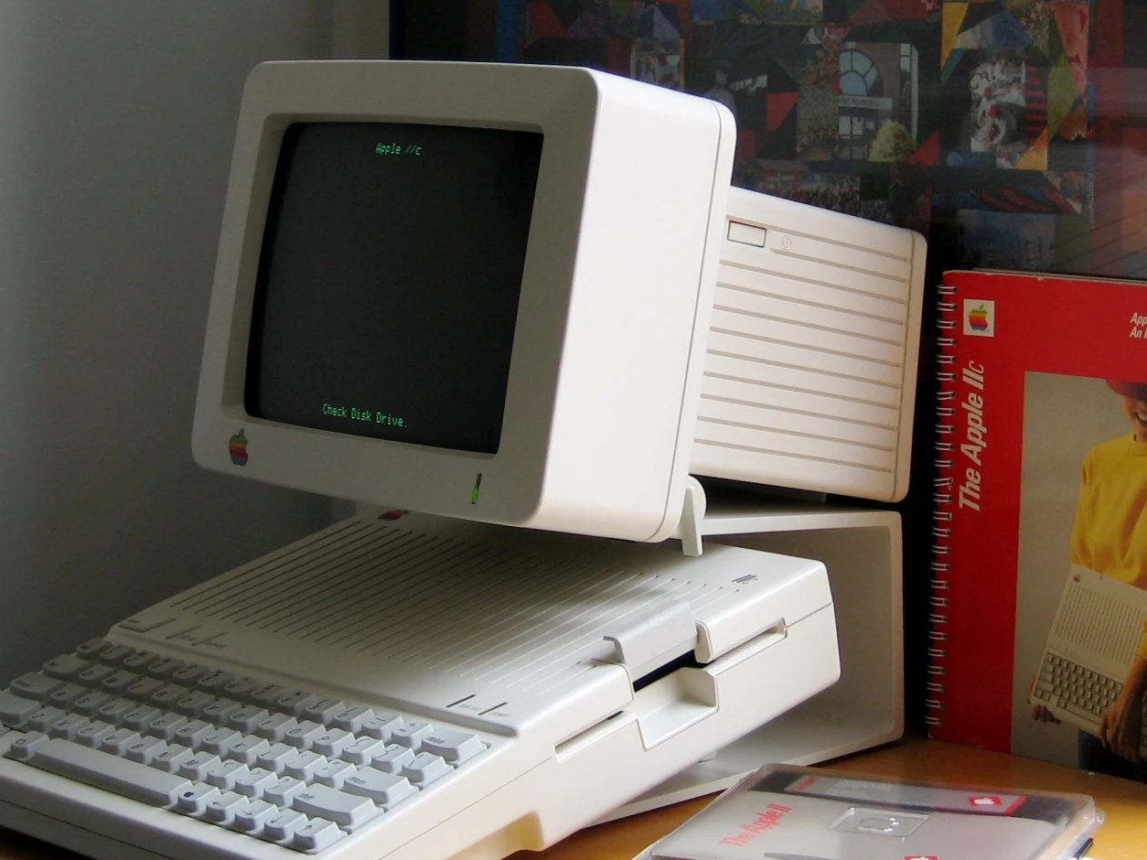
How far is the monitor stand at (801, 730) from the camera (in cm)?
116.3
